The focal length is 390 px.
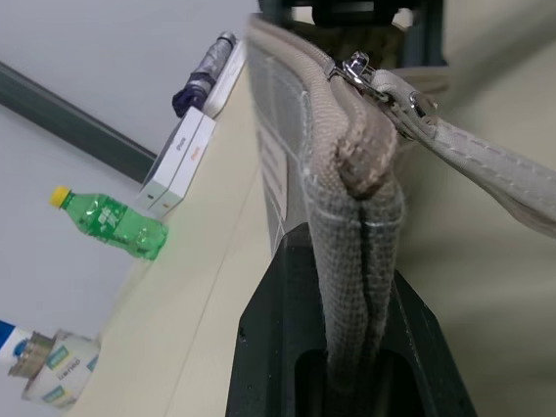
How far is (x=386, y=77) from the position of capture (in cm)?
8.2

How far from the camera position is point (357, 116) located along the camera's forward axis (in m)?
0.060

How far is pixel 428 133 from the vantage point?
7.3cm

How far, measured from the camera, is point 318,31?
0.553ft

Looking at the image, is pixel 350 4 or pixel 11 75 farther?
pixel 11 75

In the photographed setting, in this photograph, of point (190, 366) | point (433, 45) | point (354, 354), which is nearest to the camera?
point (354, 354)

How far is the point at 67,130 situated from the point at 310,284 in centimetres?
95.7

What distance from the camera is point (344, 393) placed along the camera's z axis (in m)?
0.061

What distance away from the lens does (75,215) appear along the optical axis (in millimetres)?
501

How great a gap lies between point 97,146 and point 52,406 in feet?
1.901

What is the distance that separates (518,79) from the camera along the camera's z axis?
0.563 ft

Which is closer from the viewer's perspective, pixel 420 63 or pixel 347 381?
pixel 347 381

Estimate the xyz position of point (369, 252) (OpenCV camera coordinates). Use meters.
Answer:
(0.013, 0.006, 0.055)

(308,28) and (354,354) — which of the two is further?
(308,28)

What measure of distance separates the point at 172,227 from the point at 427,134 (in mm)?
508

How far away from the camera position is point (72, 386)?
0.491 meters

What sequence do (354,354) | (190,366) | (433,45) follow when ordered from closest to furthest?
1. (354,354)
2. (433,45)
3. (190,366)

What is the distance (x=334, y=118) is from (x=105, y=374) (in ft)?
1.631

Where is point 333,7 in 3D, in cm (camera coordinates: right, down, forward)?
(2.3, -8.6, 16.1)

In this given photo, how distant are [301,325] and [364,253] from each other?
1.7cm

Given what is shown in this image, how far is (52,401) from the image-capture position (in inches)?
19.28

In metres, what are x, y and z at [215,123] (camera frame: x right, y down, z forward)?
(-0.107, -0.146, 0.664)

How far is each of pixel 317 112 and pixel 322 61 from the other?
20mm
